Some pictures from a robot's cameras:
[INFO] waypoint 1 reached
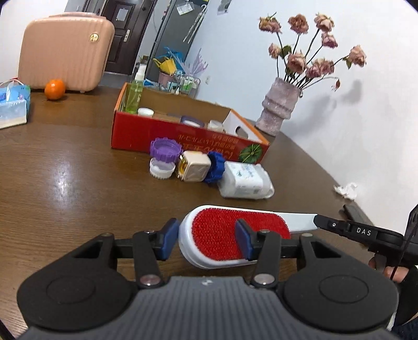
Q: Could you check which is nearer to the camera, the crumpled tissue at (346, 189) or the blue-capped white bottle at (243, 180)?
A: the blue-capped white bottle
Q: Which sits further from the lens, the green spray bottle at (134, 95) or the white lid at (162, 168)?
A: the green spray bottle
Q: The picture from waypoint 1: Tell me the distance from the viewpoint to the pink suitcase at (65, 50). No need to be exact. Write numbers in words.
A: thirty-five centimetres
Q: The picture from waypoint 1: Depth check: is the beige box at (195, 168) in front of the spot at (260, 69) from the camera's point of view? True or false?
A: true
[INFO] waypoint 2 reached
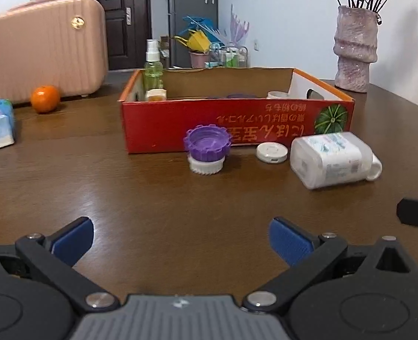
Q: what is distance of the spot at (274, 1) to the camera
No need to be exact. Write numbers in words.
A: one hundred forty-nine centimetres
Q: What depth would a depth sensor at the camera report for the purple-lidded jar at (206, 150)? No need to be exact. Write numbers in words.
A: thirty centimetres
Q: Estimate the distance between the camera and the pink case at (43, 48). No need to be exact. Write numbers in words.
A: forty-eight centimetres
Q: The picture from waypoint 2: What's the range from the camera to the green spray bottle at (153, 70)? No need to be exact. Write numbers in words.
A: forty-seven centimetres
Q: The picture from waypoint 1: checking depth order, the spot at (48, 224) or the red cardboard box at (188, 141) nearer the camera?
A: the spot at (48, 224)
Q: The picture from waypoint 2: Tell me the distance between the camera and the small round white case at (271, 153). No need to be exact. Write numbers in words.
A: thirty-four centimetres
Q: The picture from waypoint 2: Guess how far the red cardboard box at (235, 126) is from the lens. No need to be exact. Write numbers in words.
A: thirty-five centimetres
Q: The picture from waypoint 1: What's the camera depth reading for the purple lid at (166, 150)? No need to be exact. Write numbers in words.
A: thirty-one centimetres
